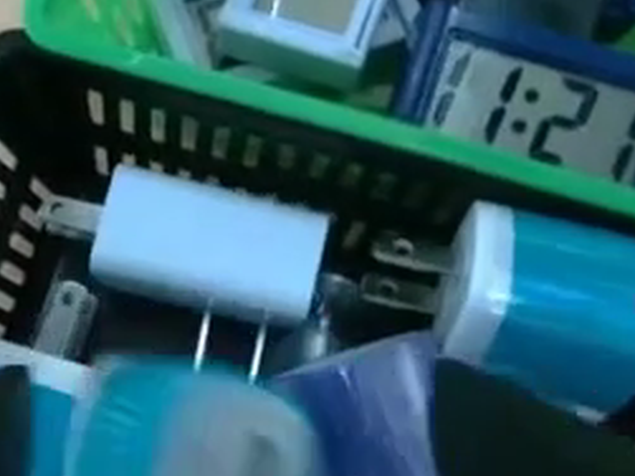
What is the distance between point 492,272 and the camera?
0.505ft

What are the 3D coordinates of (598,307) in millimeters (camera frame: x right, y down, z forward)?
(47, 12, 153)

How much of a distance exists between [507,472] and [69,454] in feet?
0.294

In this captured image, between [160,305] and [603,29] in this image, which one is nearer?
[160,305]

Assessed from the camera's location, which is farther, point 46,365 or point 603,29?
point 603,29

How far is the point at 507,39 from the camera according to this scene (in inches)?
7.48

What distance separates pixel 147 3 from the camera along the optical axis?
199mm

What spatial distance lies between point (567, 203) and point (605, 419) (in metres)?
0.047

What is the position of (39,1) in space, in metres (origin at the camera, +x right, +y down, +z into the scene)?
(-0.054, -0.047, 0.154)

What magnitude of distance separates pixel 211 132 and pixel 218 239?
22mm

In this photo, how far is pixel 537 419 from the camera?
91 mm

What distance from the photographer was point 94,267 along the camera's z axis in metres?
0.164

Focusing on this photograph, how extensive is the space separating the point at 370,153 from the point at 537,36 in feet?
0.178

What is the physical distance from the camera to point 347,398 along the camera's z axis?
148mm

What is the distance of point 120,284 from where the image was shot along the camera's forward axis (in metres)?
0.169

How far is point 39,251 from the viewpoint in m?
0.181

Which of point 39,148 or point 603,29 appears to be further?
point 603,29
